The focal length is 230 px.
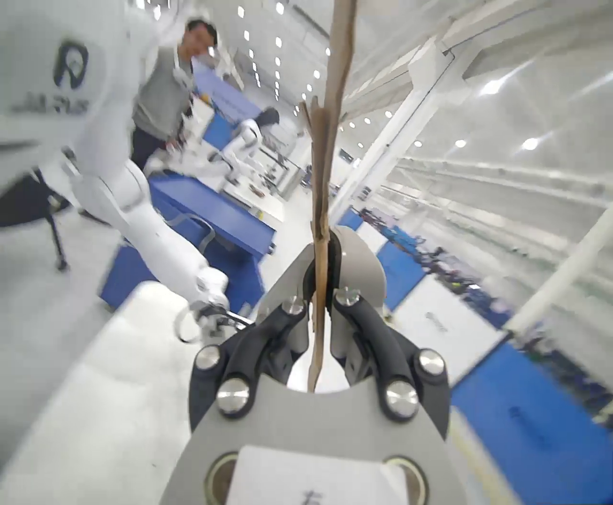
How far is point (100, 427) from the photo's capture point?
362mm

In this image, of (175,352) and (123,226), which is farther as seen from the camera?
(175,352)

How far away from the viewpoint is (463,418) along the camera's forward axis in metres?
2.493

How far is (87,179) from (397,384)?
571mm

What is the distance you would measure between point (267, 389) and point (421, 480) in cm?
4.0

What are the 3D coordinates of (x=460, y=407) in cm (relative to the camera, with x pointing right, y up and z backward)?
(171.3, -196.0, -258.3)

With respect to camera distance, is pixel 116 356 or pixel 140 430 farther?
pixel 116 356

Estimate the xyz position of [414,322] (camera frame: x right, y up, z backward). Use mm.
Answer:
(1591, -1283, -3583)

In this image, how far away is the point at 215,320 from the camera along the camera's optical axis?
43.2 cm

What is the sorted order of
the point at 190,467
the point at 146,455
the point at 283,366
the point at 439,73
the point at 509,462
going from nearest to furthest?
the point at 190,467
the point at 283,366
the point at 146,455
the point at 509,462
the point at 439,73

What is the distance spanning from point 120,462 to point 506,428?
3255 mm

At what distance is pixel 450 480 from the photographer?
0.044 m

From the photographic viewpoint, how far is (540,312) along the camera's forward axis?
2.548 m

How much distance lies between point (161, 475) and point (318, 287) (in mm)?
557

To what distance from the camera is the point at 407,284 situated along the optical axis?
13.259ft

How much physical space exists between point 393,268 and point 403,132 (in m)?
2.653

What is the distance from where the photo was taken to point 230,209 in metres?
1.415

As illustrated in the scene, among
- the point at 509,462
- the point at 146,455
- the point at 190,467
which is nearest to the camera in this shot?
the point at 190,467

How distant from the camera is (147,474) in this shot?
35.3cm

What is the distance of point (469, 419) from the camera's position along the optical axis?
8.009 ft

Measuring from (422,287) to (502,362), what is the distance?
4.859ft

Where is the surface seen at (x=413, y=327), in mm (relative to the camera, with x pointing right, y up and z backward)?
(1559, -1357, -3576)
